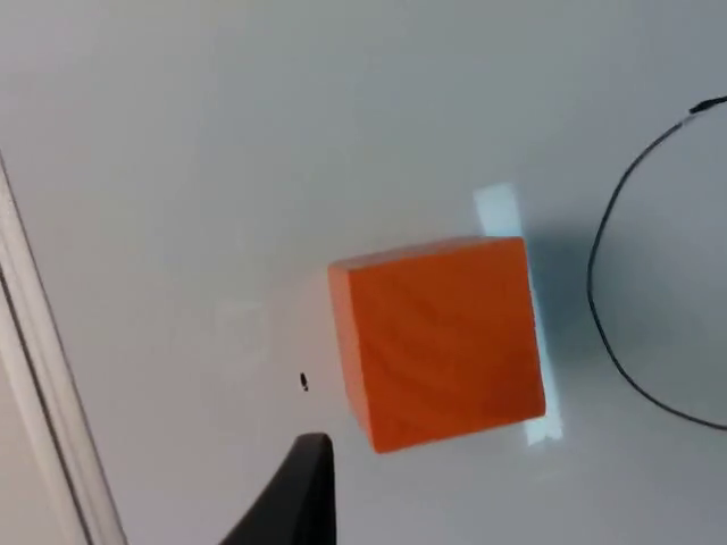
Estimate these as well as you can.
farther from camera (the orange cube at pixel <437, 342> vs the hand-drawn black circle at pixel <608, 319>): the hand-drawn black circle
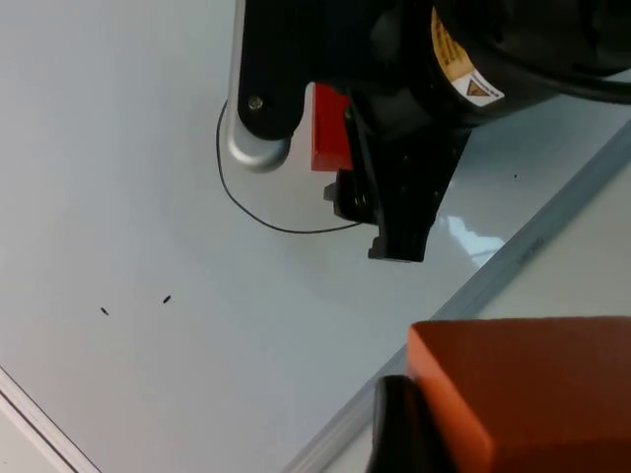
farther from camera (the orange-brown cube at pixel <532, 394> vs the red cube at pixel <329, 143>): the red cube
